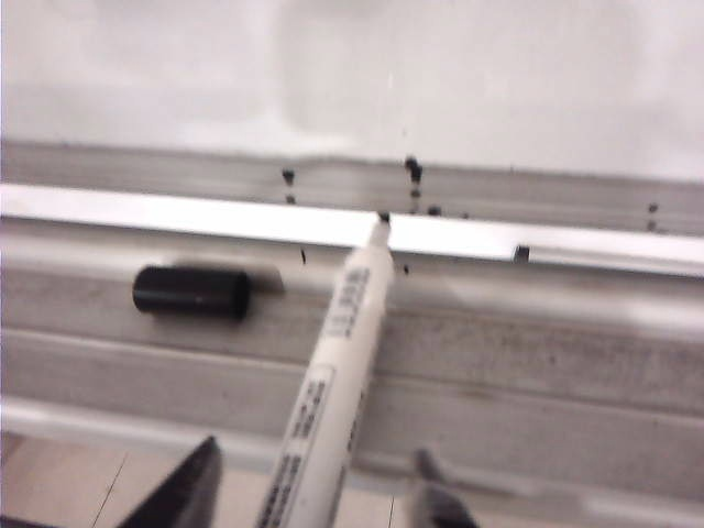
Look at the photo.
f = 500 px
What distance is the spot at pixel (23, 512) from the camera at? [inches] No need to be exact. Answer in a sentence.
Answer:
Seen from the camera, the spot at pixel (23, 512) lies at a depth of 42in.
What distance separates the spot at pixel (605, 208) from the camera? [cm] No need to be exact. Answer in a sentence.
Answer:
The spot at pixel (605, 208) is at a depth of 13cm.
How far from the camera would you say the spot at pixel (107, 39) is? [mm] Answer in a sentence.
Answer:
Measured from the camera, the spot at pixel (107, 39) is 121mm away.
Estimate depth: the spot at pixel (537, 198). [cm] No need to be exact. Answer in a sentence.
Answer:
From where the picture was taken, the spot at pixel (537, 198) is about 13cm away.
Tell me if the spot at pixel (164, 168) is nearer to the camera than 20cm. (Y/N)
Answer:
Y
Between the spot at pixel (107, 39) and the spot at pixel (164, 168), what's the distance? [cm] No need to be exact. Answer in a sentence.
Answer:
Between the spot at pixel (107, 39) and the spot at pixel (164, 168), the distance is 4cm.
